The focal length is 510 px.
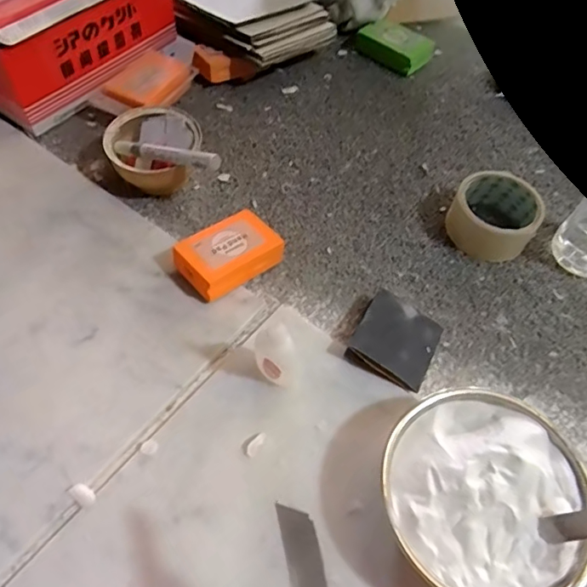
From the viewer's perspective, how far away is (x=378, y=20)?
737mm

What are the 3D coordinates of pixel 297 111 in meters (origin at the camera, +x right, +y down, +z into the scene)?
(0.005, -0.236, 0.663)

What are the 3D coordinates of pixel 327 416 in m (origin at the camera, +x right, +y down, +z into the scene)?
(0.029, 0.103, 0.431)

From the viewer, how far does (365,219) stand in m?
0.569

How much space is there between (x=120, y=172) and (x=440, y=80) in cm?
46.6

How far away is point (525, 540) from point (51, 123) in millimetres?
639

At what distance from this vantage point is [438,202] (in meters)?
0.591

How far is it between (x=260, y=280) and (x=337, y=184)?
6.43 inches

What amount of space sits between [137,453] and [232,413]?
0.265 ft

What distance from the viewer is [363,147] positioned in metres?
0.633

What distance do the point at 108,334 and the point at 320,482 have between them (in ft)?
0.749

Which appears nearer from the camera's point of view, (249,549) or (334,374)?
(249,549)

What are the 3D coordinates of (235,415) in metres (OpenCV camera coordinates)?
(-0.048, 0.101, 0.423)

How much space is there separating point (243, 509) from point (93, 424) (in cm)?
14.1

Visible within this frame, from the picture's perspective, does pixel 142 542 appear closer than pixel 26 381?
Yes

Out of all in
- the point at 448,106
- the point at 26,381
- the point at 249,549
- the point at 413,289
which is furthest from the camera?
the point at 448,106

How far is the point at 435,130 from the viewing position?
660 millimetres

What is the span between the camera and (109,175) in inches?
22.49

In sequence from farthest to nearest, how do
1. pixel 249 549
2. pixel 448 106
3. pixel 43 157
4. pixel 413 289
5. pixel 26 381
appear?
pixel 448 106 > pixel 43 157 > pixel 413 289 > pixel 26 381 > pixel 249 549

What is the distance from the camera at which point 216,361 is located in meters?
0.460

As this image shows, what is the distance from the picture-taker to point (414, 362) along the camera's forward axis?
0.457m

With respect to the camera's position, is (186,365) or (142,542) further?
(186,365)

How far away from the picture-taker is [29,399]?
0.428 m
